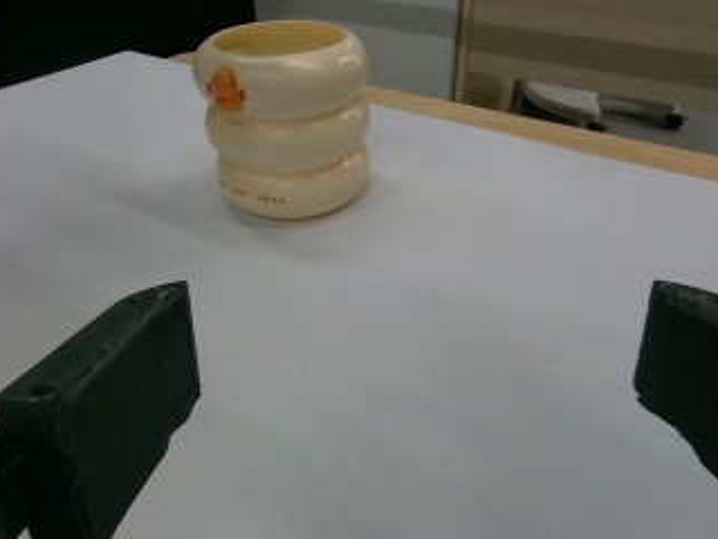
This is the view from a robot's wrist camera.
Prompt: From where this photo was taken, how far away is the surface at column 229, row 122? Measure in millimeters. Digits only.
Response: 276

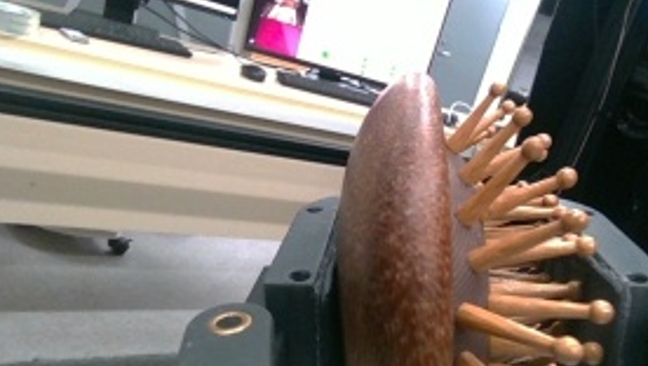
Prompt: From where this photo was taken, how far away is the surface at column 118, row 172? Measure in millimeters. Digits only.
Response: 1274

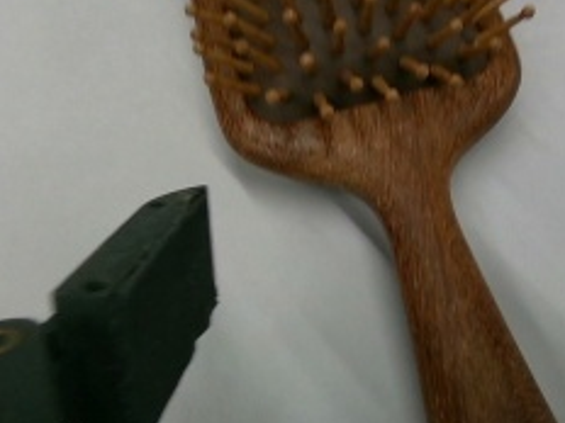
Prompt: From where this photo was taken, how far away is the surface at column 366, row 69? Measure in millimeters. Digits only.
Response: 127

